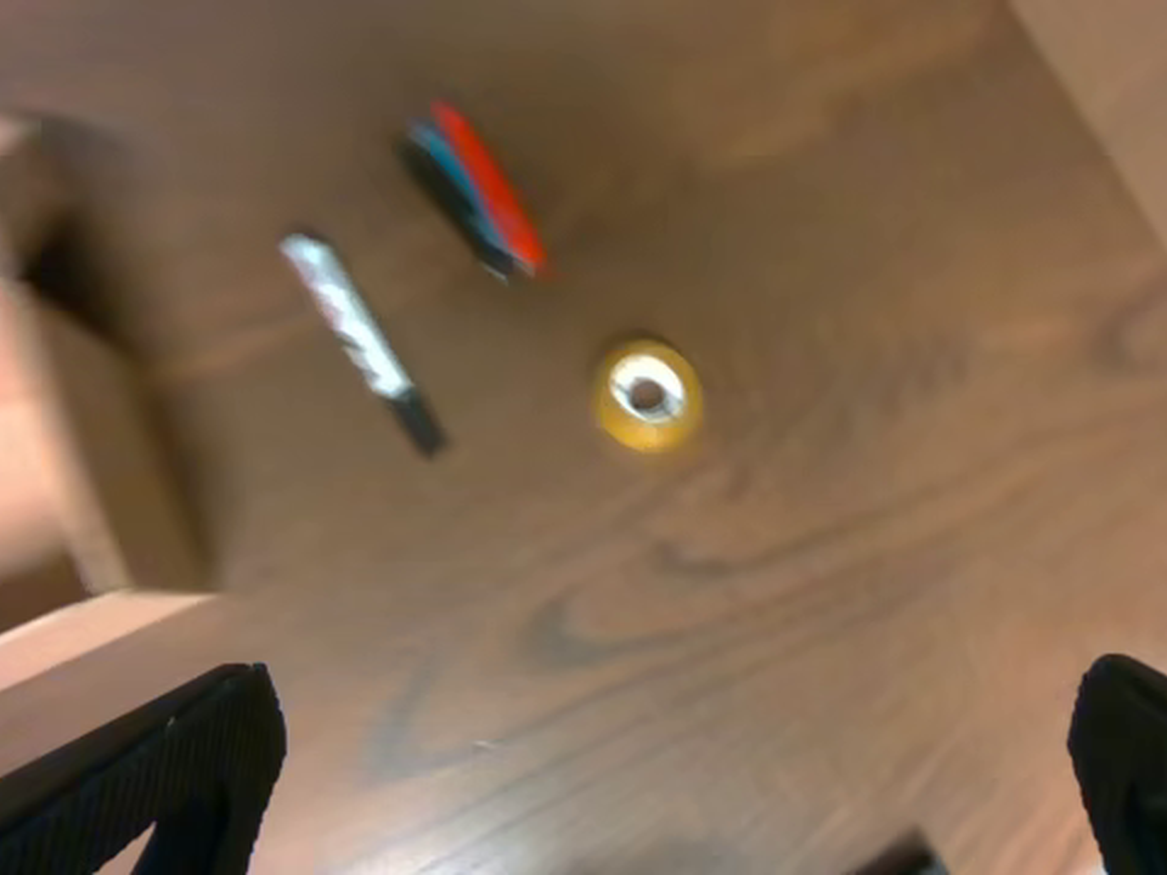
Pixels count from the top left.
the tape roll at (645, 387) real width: 5.9 cm
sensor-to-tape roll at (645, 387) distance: 43.7 cm
